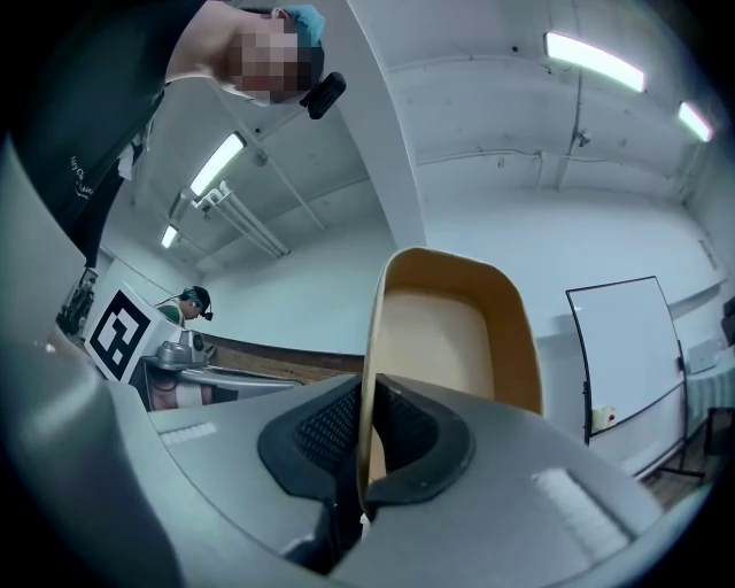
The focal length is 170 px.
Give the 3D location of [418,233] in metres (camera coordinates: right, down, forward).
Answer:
(0.334, -0.392, 1.117)

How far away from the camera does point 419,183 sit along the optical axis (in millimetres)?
1671

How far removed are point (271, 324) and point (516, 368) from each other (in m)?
2.134

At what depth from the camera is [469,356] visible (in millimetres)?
142

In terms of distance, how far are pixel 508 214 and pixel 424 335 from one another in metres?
1.937

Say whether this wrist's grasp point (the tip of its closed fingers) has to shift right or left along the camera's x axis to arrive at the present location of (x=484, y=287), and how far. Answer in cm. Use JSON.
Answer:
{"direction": "right", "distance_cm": 12.3}

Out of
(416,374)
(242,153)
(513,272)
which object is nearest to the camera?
(416,374)

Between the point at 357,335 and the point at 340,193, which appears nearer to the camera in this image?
the point at 357,335

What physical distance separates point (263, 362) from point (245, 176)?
7.902 feet

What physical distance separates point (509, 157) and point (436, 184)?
827 millimetres

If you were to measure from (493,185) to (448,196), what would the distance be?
1.759 feet

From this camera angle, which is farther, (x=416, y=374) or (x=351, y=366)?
(x=351, y=366)

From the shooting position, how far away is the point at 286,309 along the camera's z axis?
1834 mm

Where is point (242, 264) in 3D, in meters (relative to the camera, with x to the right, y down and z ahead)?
(-2.490, -0.529, 2.955)

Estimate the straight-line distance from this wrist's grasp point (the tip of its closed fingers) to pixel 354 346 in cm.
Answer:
128.2

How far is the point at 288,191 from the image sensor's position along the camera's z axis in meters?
1.988

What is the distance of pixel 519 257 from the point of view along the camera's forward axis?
1118 millimetres

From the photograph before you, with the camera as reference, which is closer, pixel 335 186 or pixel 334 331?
pixel 334 331

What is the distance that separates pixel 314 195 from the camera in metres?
1.929

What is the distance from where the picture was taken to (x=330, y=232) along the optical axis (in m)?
2.235

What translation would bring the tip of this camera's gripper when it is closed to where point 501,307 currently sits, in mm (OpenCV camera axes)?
(138, -37, 41)

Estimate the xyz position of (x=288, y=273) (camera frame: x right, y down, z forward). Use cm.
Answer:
(-105.5, -23.1, 214.6)

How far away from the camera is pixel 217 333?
226.4cm

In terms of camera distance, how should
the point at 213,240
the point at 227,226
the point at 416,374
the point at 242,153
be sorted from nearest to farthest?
the point at 416,374 → the point at 242,153 → the point at 227,226 → the point at 213,240

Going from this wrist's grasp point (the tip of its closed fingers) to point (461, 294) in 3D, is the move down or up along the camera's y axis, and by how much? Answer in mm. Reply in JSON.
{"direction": "up", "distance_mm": 50}

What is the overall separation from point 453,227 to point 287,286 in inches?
77.19

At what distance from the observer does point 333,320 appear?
152.3cm
